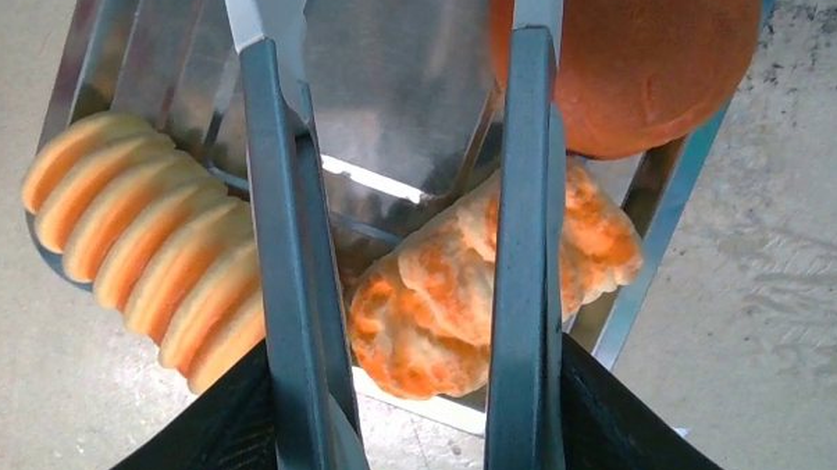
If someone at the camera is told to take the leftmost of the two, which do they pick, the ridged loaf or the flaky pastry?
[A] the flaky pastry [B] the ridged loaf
B
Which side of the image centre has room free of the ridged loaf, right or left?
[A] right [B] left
A
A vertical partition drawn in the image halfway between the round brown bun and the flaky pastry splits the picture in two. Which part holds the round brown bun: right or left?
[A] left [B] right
B
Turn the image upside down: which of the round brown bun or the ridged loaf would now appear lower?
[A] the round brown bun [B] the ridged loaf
A
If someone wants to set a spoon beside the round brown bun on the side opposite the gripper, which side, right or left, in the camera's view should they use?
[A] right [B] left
A
